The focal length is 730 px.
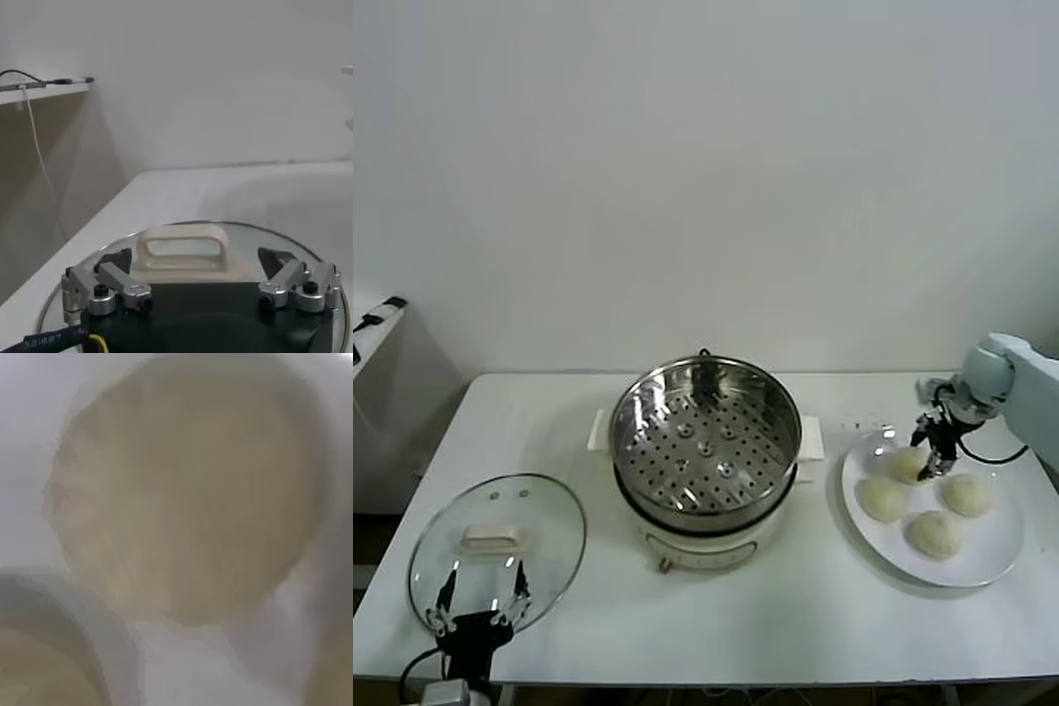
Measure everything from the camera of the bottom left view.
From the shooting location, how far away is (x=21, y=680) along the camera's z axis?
0.752 feet

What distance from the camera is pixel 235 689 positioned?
0.812 feet

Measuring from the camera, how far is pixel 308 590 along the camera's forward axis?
0.246m

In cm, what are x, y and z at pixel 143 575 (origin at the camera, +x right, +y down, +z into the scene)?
(-0.9, 1.4, 22.9)

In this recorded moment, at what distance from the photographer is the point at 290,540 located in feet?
0.757

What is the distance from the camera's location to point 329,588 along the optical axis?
24.5cm

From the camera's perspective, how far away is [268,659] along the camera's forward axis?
0.247 m

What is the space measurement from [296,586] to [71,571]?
0.239 ft

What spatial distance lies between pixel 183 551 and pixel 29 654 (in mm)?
56

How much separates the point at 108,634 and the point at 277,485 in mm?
77

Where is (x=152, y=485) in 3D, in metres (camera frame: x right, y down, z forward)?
(-0.006, -0.013, 0.224)

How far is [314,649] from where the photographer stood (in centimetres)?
24.5

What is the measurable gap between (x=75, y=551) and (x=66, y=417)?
45 mm

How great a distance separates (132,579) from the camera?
0.759 feet

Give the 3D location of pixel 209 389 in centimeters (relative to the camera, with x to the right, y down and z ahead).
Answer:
(1.1, -4.3, 23.1)

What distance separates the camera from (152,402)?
9.09 inches
